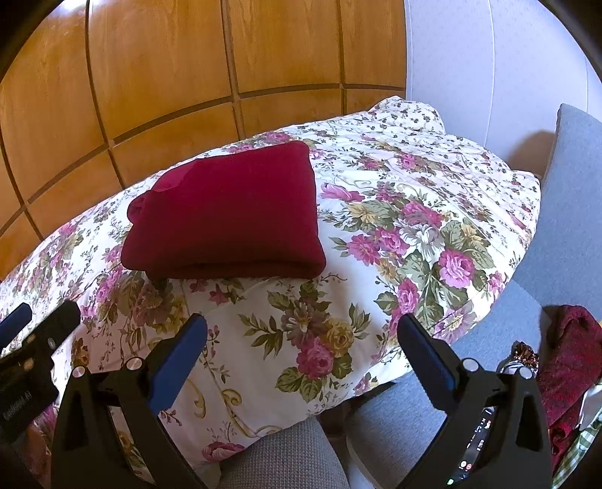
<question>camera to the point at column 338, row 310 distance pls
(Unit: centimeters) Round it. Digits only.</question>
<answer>20</answer>
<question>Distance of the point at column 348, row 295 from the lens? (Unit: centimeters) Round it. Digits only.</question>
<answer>21</answer>
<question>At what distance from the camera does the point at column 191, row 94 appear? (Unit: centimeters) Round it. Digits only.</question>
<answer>46</answer>
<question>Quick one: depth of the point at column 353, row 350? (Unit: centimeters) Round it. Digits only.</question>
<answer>18</answer>
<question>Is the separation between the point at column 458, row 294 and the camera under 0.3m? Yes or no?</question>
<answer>Yes</answer>
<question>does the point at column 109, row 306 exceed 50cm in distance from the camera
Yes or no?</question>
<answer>No</answer>
